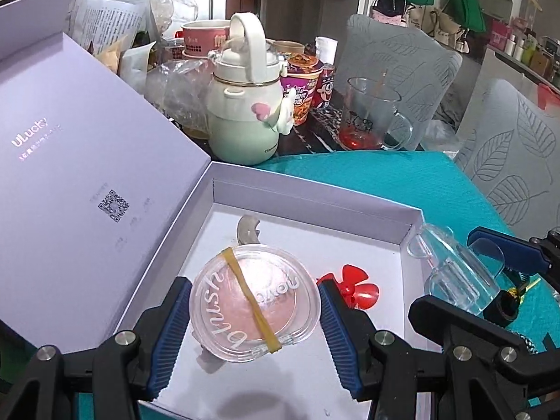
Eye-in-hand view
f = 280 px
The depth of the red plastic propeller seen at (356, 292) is two hundred eight millimetres.
